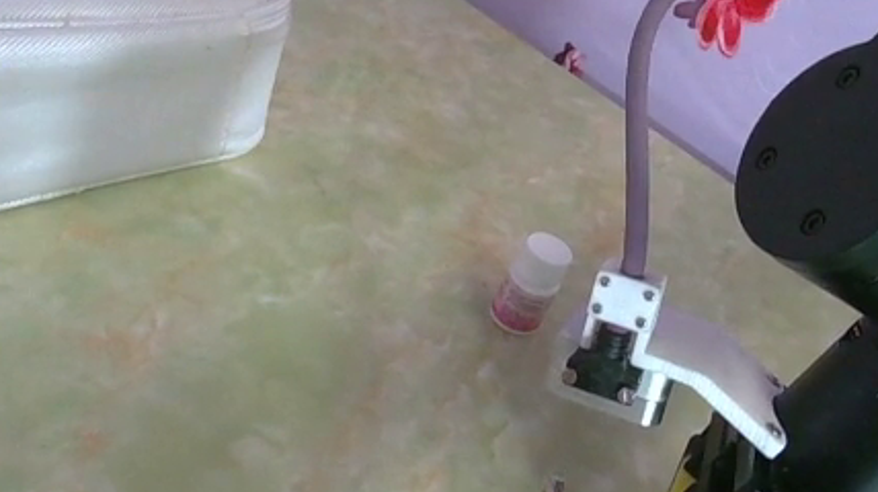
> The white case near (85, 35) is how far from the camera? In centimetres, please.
33.3
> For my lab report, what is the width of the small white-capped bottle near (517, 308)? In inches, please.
1.1
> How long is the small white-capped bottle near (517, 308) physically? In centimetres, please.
5.7
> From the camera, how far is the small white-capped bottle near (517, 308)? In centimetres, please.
42.4
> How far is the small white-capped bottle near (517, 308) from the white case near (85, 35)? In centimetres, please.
23.3
